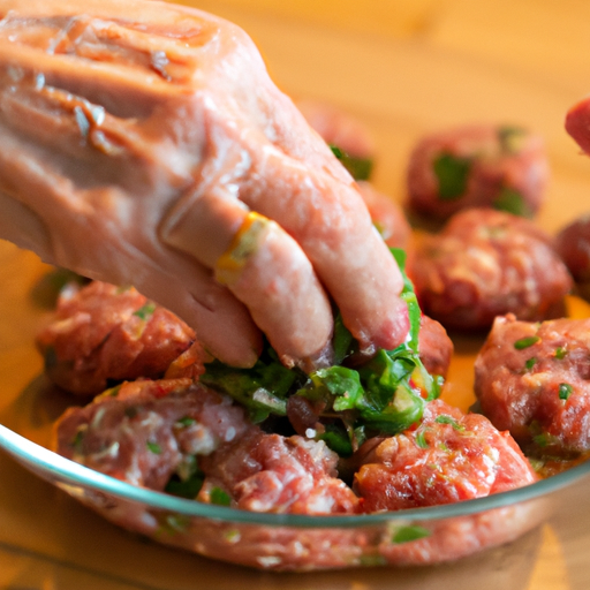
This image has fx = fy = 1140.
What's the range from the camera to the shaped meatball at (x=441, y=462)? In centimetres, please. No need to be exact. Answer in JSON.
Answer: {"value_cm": 29}
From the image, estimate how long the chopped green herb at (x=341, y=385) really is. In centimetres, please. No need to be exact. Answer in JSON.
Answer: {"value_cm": 6}
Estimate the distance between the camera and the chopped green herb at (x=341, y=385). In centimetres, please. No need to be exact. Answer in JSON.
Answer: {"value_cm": 28}
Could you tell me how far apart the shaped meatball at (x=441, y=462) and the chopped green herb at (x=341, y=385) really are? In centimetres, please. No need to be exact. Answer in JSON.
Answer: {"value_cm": 3}
